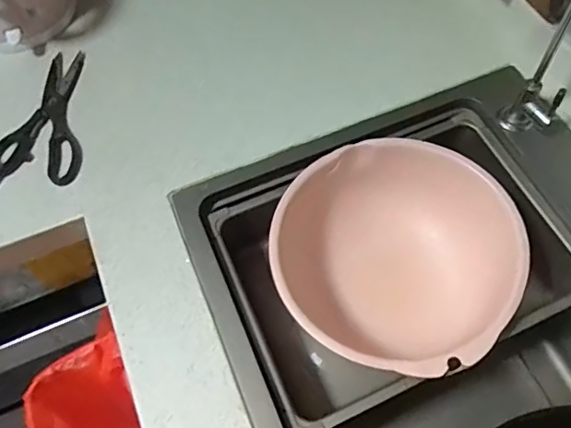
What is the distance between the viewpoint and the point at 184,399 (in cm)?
47.6

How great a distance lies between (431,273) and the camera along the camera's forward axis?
1.913 feet

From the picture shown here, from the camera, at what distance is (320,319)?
564 millimetres

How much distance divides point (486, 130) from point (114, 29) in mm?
554

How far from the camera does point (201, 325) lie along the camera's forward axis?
515 mm

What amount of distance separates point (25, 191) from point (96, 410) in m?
0.273

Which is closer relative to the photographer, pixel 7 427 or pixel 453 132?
pixel 453 132

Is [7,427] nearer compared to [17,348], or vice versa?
[17,348]

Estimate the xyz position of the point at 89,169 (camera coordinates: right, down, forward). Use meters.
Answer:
(-0.240, -0.055, 0.652)

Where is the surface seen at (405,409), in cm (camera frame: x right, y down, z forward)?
(14.6, 23.8, 62.2)

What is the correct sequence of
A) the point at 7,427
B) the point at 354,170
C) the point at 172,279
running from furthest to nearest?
the point at 7,427 → the point at 354,170 → the point at 172,279

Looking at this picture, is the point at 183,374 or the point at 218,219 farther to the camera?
the point at 218,219

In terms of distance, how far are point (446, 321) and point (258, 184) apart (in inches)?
10.49

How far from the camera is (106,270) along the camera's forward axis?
0.559 meters

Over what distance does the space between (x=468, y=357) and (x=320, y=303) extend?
17.0cm

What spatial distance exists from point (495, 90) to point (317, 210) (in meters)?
0.278

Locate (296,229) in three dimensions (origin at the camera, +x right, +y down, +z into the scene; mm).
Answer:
(13, 17, 569)

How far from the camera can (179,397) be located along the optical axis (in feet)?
1.567

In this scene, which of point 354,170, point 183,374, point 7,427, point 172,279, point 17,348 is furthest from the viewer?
point 7,427

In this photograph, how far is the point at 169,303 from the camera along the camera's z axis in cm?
52.9

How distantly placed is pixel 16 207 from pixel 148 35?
1.108 ft

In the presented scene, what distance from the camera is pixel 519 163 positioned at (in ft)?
1.973

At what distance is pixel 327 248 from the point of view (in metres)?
0.582
